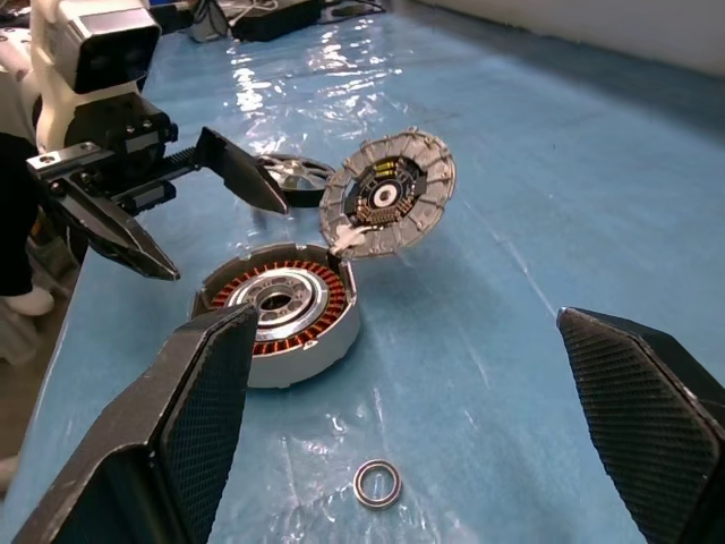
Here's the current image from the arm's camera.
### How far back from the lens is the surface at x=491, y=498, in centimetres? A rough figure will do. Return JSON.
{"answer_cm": 18}

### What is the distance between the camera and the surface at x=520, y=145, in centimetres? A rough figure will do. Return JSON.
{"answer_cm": 43}

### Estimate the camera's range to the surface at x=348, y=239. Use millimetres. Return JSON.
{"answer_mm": 268}

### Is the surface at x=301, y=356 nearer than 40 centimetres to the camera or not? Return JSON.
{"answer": true}

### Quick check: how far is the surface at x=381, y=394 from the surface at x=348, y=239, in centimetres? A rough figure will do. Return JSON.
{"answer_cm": 9}

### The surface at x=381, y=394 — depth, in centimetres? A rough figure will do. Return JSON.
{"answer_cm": 23}

